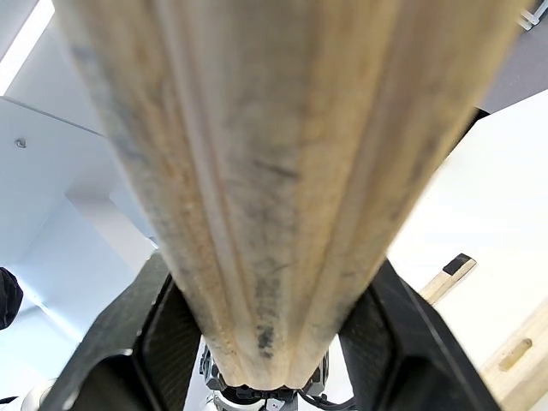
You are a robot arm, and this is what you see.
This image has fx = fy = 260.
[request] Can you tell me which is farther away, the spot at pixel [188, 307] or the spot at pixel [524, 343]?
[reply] The spot at pixel [524, 343].
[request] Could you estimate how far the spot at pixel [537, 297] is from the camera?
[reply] 23.7 cm.
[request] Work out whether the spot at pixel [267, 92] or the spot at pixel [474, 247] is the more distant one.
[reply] The spot at pixel [474, 247].
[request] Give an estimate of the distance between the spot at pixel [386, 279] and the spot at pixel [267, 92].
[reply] 5.2 cm.
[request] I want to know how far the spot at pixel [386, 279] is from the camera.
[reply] 6.3 cm.
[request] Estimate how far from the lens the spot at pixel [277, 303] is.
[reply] 6.1 cm.
